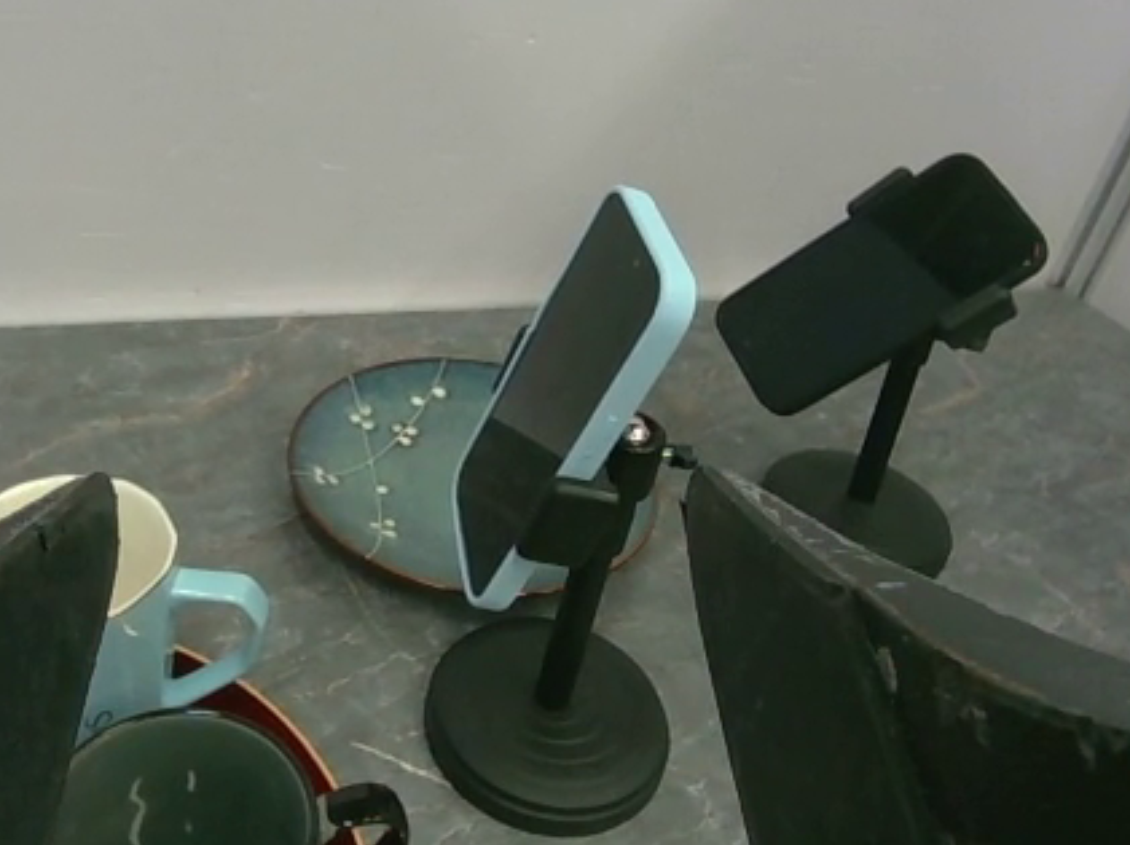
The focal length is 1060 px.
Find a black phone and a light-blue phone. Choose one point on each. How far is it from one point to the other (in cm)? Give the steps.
Black phone: pixel (943, 234), depth ≈ 51.1 cm
Light-blue phone: pixel (602, 336), depth ≈ 34.1 cm
Offset in the image plane ≈ 20.5 cm
Depth offset = 51.1 - 34.1 = 17.0 cm
Straight-line distance = √(offset in the image plane² + depth offset²) = √(20.5² + 17.0²) = 26.6 cm
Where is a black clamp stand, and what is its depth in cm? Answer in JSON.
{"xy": [548, 736], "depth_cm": 46.1}
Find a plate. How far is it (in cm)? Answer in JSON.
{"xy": [382, 441], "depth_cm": 63.7}
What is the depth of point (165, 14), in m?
0.663
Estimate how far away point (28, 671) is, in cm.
11.5
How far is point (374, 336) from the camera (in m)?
0.756
